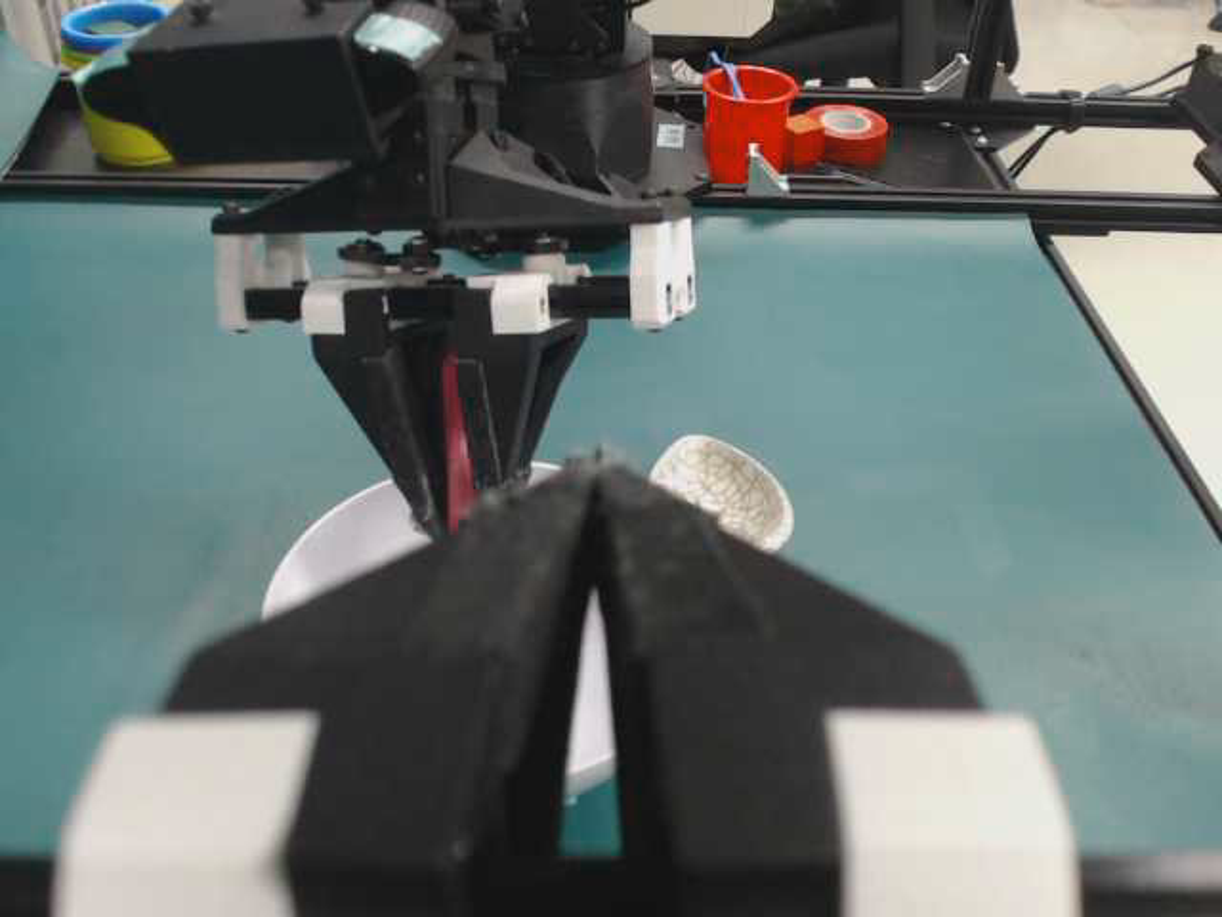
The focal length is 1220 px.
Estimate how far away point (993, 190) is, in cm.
83.1
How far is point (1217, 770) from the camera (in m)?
0.45
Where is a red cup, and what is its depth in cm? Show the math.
Pixel: (749, 119)
Edge pixels: (705, 124), (785, 124)
Apparent size = 785 − 705 = 80 px
Real size ≈ 5.4 cm
Distance = focal length × real size / apparent size = 1220 × 5.4 / 80 = 82.3 cm
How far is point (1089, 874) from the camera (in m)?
0.06
